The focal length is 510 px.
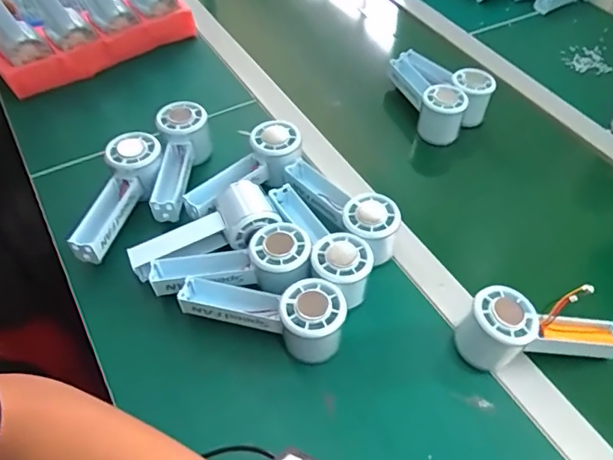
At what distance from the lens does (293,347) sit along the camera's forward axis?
0.46 m

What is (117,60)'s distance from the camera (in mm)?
762

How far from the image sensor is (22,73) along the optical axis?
2.281ft

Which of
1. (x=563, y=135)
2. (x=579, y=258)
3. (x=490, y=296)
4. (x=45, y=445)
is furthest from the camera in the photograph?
(x=579, y=258)

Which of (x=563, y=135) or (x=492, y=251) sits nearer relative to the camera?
(x=563, y=135)

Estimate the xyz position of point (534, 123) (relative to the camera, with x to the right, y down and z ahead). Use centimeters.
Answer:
(53.8, -25.3, 116.8)

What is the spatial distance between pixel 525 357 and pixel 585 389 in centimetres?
92.7

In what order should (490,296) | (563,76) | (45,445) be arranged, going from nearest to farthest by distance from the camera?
1. (45,445)
2. (490,296)
3. (563,76)

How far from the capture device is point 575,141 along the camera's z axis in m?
1.16

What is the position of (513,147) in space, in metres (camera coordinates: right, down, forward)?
(0.512, -0.203, 1.226)

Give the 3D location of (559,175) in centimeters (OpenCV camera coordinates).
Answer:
(63.8, -13.7, 124.1)

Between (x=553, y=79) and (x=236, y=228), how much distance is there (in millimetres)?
598

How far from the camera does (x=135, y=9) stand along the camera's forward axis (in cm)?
77.1

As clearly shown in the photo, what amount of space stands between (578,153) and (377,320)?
945 millimetres

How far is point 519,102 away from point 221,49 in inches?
27.21

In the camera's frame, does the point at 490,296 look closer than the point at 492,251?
Yes

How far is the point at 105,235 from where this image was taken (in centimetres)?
53.0

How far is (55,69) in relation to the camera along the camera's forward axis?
706 millimetres

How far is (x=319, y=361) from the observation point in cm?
46.4

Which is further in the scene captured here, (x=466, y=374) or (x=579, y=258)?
(x=579, y=258)

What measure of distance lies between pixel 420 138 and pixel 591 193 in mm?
780

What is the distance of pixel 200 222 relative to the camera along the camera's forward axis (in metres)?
0.54

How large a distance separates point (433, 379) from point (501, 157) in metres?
0.94
